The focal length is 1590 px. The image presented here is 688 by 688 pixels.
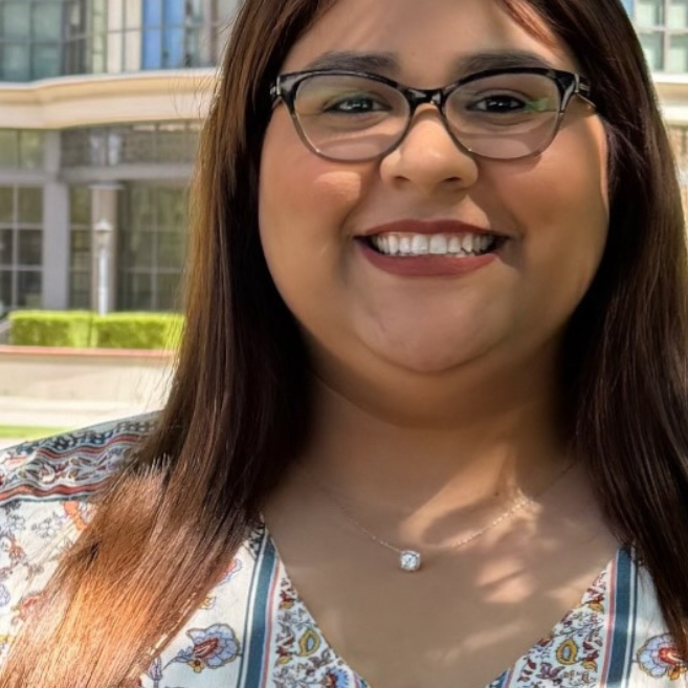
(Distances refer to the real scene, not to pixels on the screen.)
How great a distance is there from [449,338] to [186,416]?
0.47 metres

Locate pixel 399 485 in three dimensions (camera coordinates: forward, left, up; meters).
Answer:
(2.30, -0.08, -0.20)

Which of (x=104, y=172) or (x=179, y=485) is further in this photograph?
(x=104, y=172)

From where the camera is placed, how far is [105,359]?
28.7 m

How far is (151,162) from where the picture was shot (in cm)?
3718

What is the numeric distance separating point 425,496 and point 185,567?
0.36 m

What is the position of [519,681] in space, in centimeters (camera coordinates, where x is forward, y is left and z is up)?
(201, -22, -43)

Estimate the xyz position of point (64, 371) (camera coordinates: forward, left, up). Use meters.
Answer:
(29.07, 5.06, -0.49)

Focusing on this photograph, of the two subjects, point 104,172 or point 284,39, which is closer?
point 284,39

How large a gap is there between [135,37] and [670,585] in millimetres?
36312

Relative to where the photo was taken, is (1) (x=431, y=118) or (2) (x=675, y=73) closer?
(1) (x=431, y=118)

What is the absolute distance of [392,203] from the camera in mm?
2073

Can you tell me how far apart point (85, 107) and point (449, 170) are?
36.5 meters

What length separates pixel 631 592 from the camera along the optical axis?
6.95ft

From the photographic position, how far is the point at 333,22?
2.12 meters

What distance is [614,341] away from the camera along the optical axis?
7.61 feet

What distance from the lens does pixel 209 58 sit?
32277 mm

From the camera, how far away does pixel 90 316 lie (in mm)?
30437

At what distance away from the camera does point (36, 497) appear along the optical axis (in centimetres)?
226

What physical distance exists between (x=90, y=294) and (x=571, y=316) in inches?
1501

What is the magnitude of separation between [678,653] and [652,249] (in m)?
0.60
